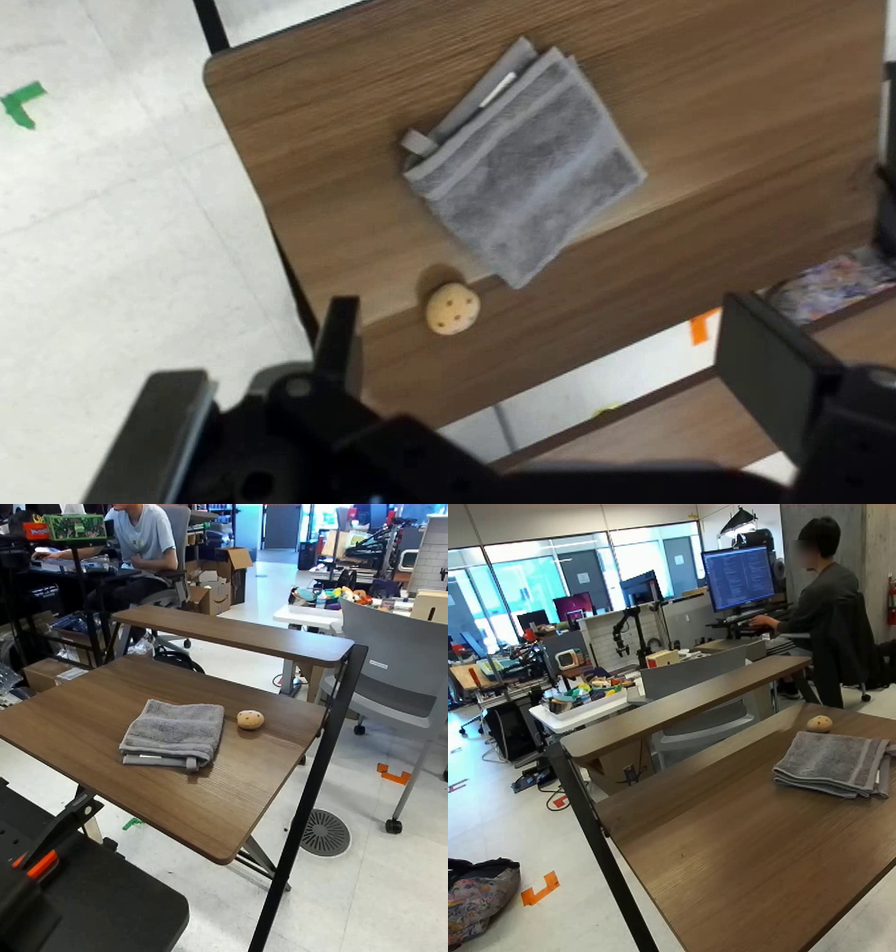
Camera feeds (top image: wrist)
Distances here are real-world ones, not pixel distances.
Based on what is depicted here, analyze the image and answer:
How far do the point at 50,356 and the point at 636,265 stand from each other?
1135 mm

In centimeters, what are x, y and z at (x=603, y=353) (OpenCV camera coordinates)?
(17.4, 11.4, 74.9)

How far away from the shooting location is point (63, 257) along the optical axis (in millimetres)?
1186

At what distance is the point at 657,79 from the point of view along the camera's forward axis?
609mm

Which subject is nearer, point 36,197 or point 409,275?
point 409,275

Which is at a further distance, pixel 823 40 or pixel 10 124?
pixel 10 124

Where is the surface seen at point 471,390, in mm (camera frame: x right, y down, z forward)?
(25, 150, 716)

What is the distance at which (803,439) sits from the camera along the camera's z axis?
12.9 cm

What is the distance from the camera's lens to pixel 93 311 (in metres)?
1.248

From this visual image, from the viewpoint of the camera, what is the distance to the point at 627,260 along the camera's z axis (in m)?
0.697

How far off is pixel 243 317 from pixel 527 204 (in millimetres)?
890

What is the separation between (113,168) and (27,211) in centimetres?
16.6

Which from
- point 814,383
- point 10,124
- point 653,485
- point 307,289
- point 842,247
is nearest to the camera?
point 653,485

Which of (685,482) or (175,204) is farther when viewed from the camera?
(175,204)

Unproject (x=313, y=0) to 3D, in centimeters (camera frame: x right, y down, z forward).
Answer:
(-22.3, -41.5, 108.3)

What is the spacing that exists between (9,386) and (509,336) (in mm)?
1092

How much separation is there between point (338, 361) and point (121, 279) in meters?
1.258

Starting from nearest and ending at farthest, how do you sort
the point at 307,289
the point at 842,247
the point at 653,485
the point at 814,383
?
the point at 653,485 → the point at 814,383 → the point at 307,289 → the point at 842,247

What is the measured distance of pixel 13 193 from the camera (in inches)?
43.85

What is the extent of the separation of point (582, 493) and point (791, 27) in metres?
0.656

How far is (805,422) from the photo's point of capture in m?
0.129

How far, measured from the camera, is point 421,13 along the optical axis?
0.523m

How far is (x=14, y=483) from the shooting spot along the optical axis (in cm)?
136.9
